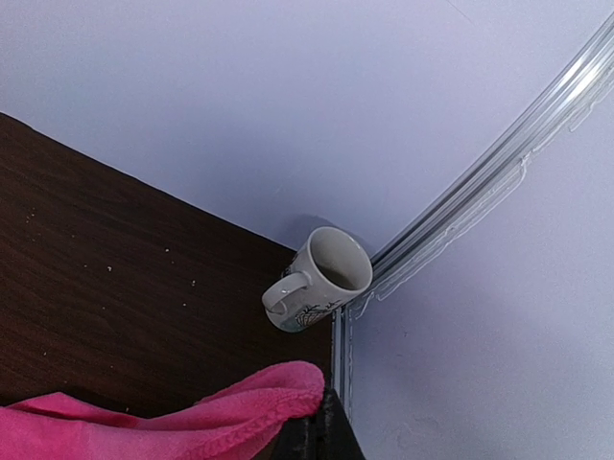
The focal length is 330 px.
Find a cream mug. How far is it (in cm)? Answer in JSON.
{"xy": [310, 282], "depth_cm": 35.1}
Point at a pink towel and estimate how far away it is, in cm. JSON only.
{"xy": [80, 438], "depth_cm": 19.3}
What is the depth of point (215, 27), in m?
0.31
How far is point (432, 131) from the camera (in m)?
0.39
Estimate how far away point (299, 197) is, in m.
0.47
